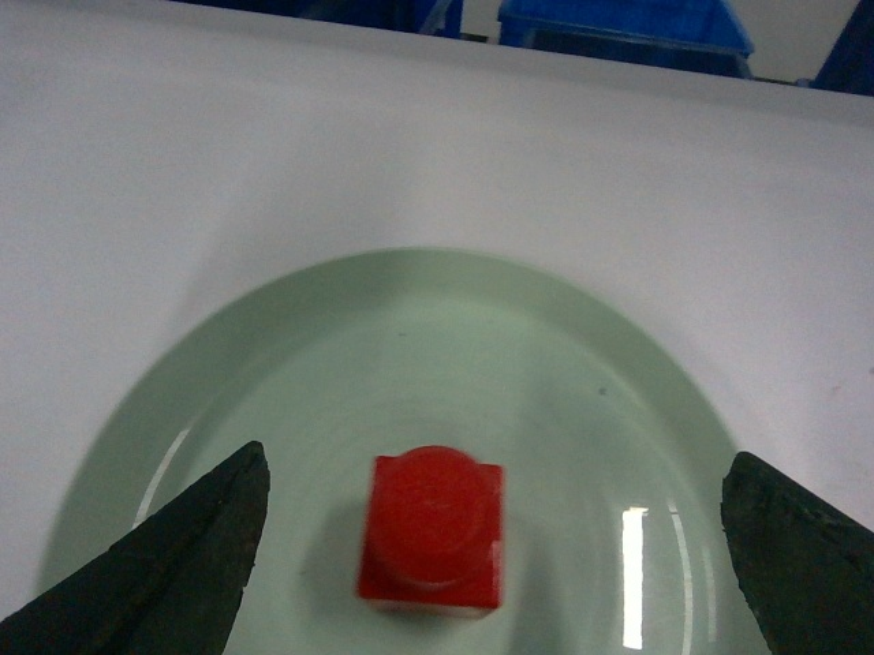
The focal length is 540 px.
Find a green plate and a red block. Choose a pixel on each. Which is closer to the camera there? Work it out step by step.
Green plate: at (273, 381), depth ≈ 17.0 cm
Red block: at (430, 530), depth ≈ 9.8 cm
Comparison: 9.8 < 17.0
Closer: red block
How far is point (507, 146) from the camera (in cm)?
24.6
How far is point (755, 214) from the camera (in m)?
0.228
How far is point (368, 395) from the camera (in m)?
0.171
